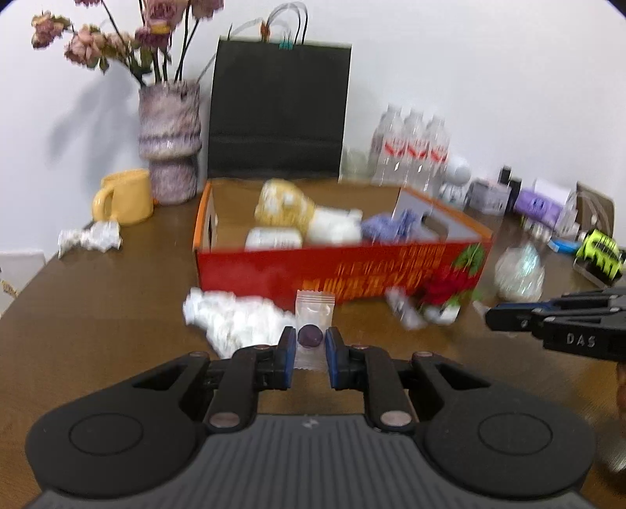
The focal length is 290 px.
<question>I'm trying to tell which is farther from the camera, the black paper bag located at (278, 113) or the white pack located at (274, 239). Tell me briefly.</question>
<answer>Farther: the black paper bag</answer>
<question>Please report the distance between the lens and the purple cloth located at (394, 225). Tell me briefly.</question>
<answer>Around 35.6 cm.</answer>
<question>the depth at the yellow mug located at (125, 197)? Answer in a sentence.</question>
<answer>The yellow mug located at (125, 197) sits about 40.4 cm away.</answer>
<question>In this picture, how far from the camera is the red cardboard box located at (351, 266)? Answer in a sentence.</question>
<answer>It's about 25.8 cm away.</answer>
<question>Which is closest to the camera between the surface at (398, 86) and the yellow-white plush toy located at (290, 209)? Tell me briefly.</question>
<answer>Looks like the yellow-white plush toy located at (290, 209).</answer>
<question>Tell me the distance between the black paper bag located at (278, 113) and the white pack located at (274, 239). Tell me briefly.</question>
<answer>~30.6 cm</answer>
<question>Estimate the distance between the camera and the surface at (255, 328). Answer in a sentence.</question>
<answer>It's roughly 21.8 cm from the lens.</answer>
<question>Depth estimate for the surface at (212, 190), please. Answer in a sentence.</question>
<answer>I'd estimate 40.4 cm.</answer>
